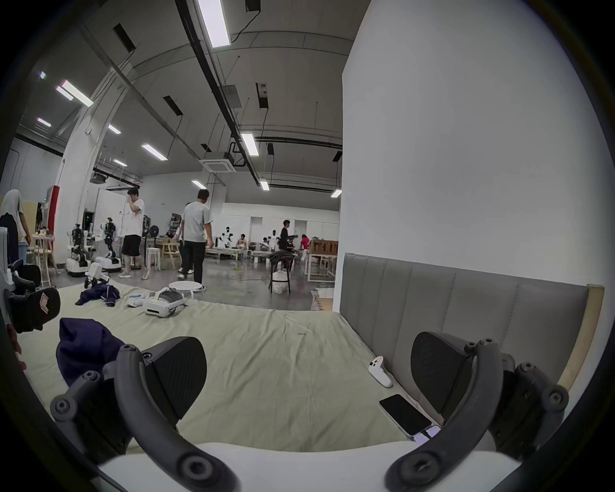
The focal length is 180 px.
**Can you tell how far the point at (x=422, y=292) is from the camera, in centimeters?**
41

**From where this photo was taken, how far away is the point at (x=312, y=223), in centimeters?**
685

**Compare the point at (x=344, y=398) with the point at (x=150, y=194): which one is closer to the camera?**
point at (x=344, y=398)

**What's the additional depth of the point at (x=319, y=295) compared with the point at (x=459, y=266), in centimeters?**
282

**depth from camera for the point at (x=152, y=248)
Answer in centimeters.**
332

